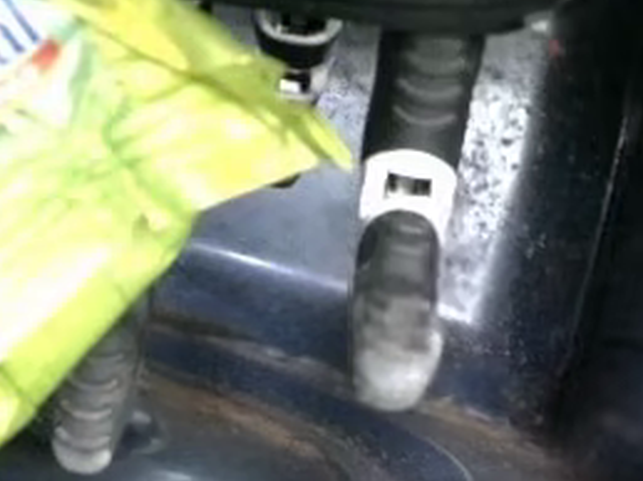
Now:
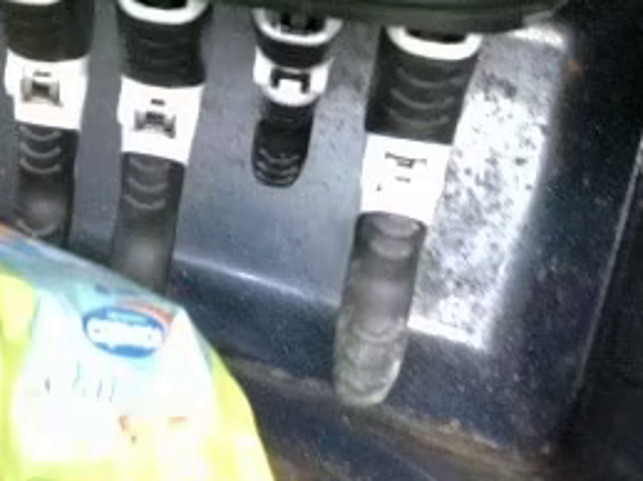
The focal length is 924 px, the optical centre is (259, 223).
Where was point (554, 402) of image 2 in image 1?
[545, 375]
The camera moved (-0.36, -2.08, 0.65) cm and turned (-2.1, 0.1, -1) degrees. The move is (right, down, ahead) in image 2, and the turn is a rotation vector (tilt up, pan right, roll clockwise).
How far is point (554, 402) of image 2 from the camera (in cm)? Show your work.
Match in image 1: (545, 375)
Lens distortion: too large to triangulate
Depth ≈ 33.9 cm
